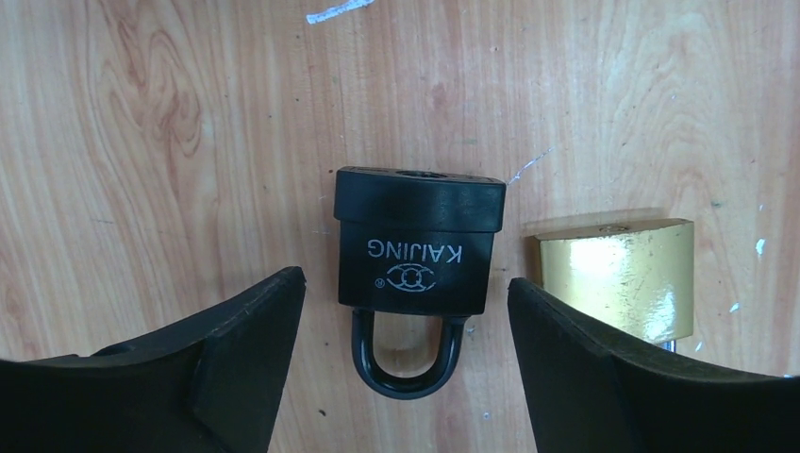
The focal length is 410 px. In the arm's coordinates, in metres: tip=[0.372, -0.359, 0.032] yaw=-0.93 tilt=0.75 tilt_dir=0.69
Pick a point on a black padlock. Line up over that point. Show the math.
Black padlock: pixel (417, 245)
Spot straight below the gripper: (405, 281)
Gap right in the image: about 0.005 m
Gap up in the image: about 0.015 m
Image right, in the arm's axes = (cos(yaw), sin(yaw)) = (cos(-0.93), sin(-0.93)) = (0.598, -0.802)
Image up, in the arm's axes = (-sin(yaw), cos(yaw)) = (0.802, 0.598)
Move = gap right * image right + gap up * image up = 0.005 * (0.598, -0.802) + 0.015 * (0.802, 0.598) = (0.015, 0.005) m
New position = tip + move = (0.372, -0.359) + (0.015, 0.005) = (0.387, -0.354) m
Distance to move = sqrt(0.015^2 + 0.005^2) = 0.016 m
Lined up already (within 0.02 m)? 0.016 < 0.02, so yes
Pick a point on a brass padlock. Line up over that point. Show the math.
Brass padlock: pixel (613, 274)
Spot straight below the gripper: (405, 281)
Gap right in the image: about 0.075 m
Gap up in the image: about 0.004 m
Image right, in the arm's axes = (cos(yaw), sin(yaw)) = (cos(-0.93), sin(-0.93)) = (0.598, -0.802)
Image up, in the arm's axes = (-sin(yaw), cos(yaw)) = (0.802, 0.598)
Move = gap right * image right + gap up * image up = 0.075 * (0.598, -0.802) + 0.004 * (0.802, 0.598) = (0.048, -0.058) m
New position = tip + move = (0.372, -0.359) + (0.048, -0.058) = (0.420, -0.417) m
Distance to move = sqrt(0.048^2 + (-0.058)^2) = 0.075 m
Lined up already (within 0.02 m)? 0.075 >= 0.02, so no
